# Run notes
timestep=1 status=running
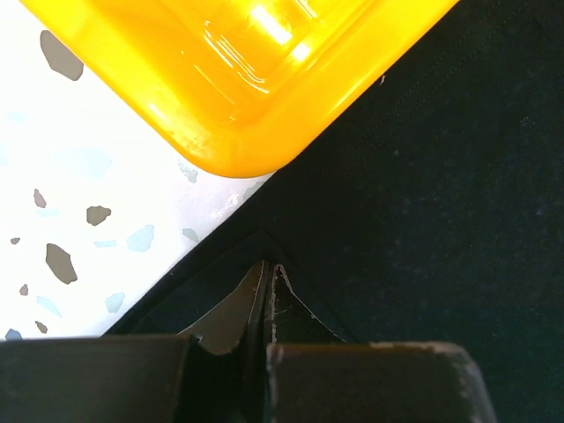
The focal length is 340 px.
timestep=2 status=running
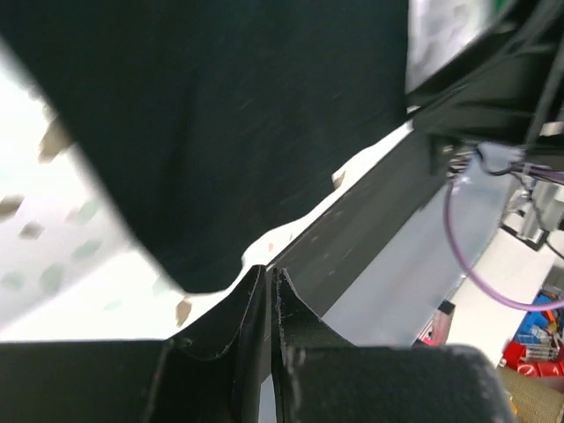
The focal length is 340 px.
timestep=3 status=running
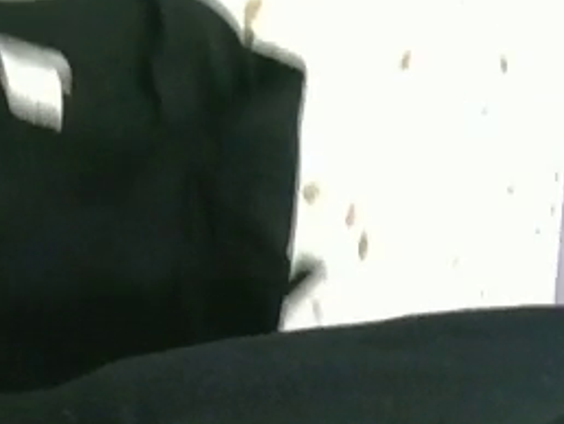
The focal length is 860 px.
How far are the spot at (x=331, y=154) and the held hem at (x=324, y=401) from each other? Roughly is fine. 30cm.
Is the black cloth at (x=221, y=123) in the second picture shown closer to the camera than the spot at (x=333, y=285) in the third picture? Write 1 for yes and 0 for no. 1
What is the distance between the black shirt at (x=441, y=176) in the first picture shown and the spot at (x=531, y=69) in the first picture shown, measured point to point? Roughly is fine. 5cm.
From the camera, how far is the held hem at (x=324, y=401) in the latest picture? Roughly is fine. 18cm.
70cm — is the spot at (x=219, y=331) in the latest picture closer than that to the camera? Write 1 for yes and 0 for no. 1
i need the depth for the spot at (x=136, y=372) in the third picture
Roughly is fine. 16cm.
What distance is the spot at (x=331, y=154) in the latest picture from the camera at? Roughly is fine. 47cm.
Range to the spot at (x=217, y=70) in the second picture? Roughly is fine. 15cm.
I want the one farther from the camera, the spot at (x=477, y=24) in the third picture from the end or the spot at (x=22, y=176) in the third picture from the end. The spot at (x=22, y=176) in the third picture from the end.
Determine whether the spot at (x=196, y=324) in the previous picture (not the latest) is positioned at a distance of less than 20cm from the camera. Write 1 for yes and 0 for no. 1
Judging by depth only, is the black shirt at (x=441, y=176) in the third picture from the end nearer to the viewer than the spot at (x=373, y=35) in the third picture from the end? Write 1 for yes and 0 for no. 0
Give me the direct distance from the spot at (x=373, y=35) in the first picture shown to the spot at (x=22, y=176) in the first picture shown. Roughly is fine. 15cm.
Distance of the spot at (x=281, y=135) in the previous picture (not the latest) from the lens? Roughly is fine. 20cm.
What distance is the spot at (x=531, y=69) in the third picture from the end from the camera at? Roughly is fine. 13cm.
